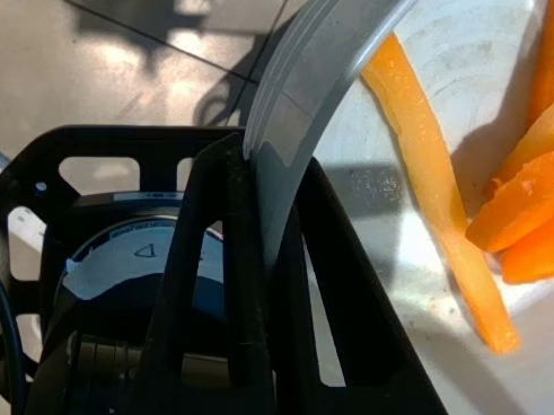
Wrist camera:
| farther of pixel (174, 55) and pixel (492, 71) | Pixel (174, 55) |
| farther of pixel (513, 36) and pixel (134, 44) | Pixel (134, 44) |
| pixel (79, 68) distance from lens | 73.5 cm |
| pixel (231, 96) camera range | 77.7 cm |
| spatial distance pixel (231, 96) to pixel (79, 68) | 16.1 cm |
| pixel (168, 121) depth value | 77.8 cm |
